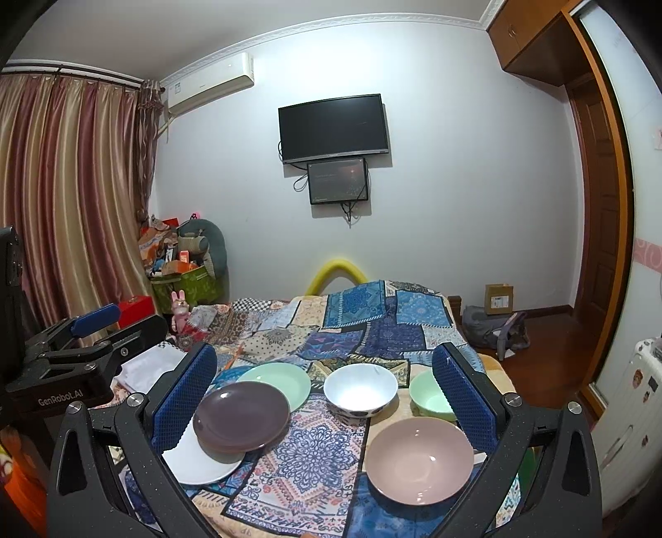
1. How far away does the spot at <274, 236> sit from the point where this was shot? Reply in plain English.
Roughly 1.79 m from the viewpoint.
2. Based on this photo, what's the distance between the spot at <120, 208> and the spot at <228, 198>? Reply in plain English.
Estimated: 0.87 m.
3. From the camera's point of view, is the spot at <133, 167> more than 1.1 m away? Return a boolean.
True
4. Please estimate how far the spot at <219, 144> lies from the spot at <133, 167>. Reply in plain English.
About 0.80 m, straight-line.
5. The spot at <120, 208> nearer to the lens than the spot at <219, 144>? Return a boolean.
True
